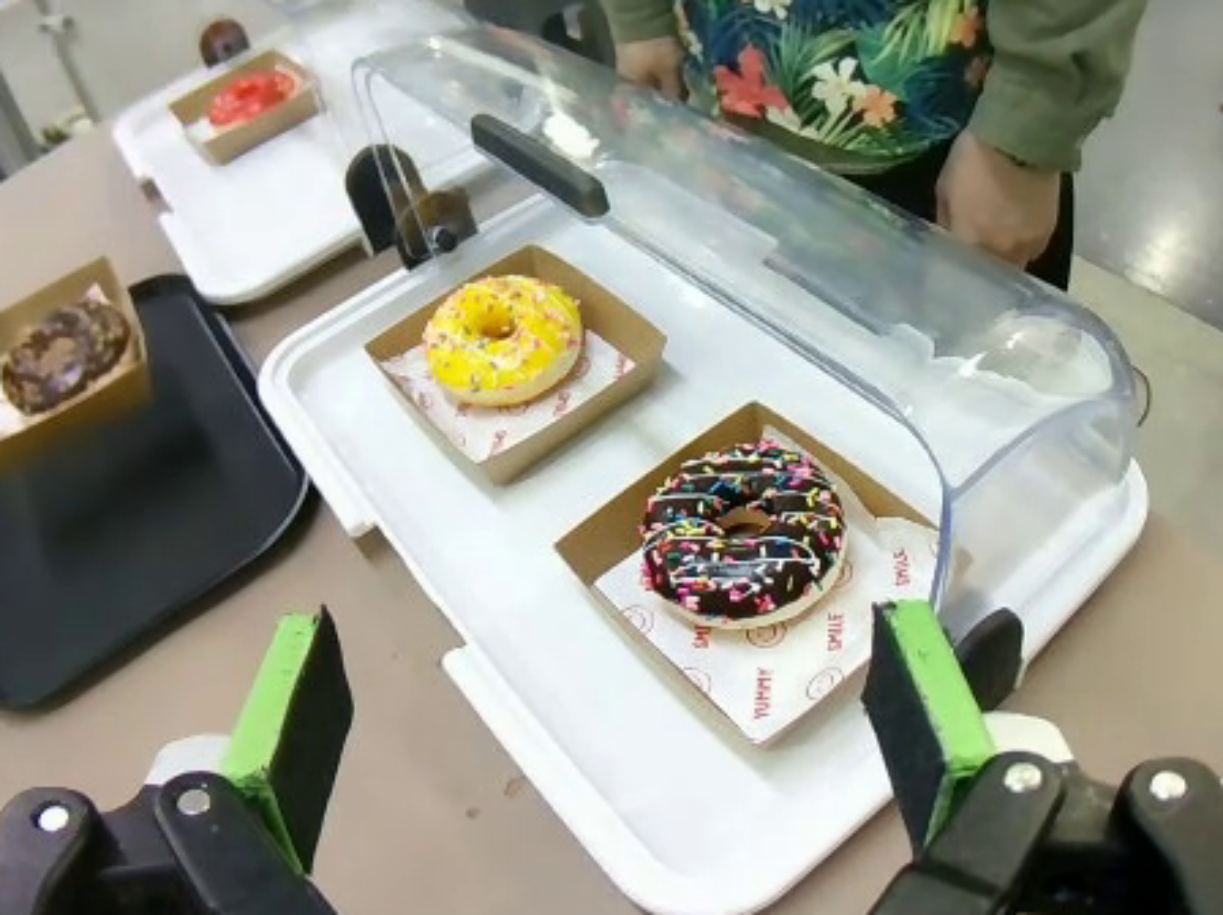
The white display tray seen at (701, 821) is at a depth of 370mm.
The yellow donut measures 94mm across.
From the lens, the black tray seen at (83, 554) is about 527mm away.
